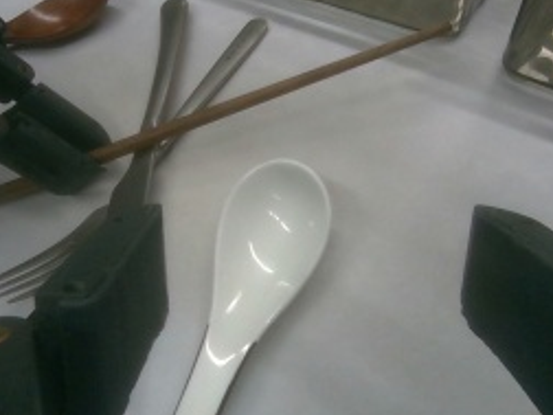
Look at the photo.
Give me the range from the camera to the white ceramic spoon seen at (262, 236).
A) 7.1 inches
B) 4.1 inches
A) 7.1 inches
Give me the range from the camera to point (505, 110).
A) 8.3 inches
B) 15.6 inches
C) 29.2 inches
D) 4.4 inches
A) 8.3 inches
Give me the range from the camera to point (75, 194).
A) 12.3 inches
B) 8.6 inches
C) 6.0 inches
B) 8.6 inches
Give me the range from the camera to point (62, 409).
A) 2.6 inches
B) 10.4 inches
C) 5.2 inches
A) 2.6 inches
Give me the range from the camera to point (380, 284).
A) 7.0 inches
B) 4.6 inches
A) 7.0 inches
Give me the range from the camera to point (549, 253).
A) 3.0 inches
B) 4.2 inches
A) 3.0 inches
